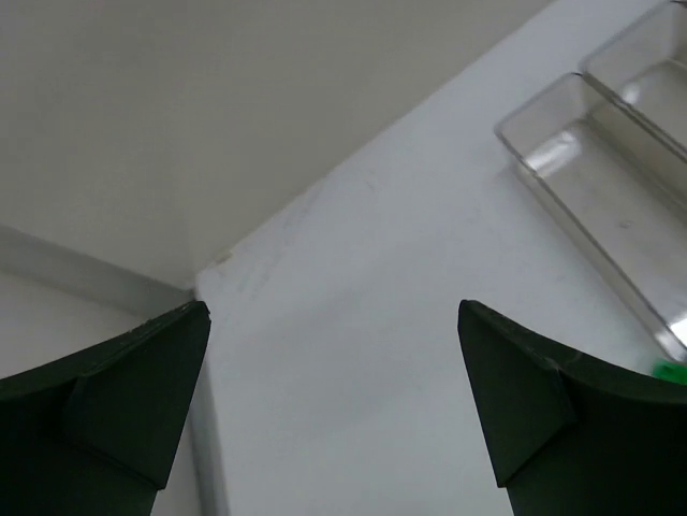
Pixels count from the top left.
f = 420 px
the point at <547, 251> distance from viewpoint:
14in
the point at <594, 29> depth:
16in
the point at <452, 301> compared to the point at <318, 134>, nearer:
the point at <452, 301>
